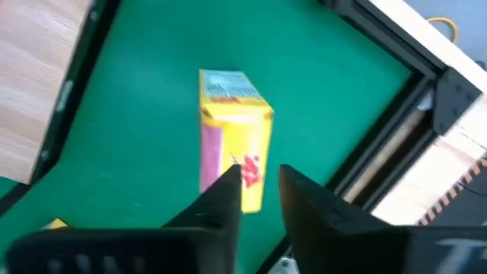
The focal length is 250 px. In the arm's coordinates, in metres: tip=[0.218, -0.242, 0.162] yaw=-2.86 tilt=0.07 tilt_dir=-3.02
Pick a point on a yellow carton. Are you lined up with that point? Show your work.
Yellow carton: at (232, 133)
Where the gripper would land: (256, 145)
Error right in the picture ≈ -0.013 m
Error up in the picture ≈ 0.009 m
Picture right, in the arm's axes = (cos(yaw), sin(yaw)) = (cos(-2.86), sin(-2.86)) = (-0.961, -0.278)
Picture up, in the arm's axes = (-sin(yaw), cos(yaw)) = (0.278, -0.961)
Move = error right × picture right + error up × picture up = -0.013 × (-0.961, -0.278) + 0.009 × (0.278, -0.961) = (0.015, -0.005) m
Target = tip + move = (0.218, -0.242) + (0.015, -0.005) = (0.233, -0.247) m
Length of the move = √(0.015² + (-0.005)²) = 0.016 m
Lined up (within 0.02 m)? 0.016 < 0.02, so yes
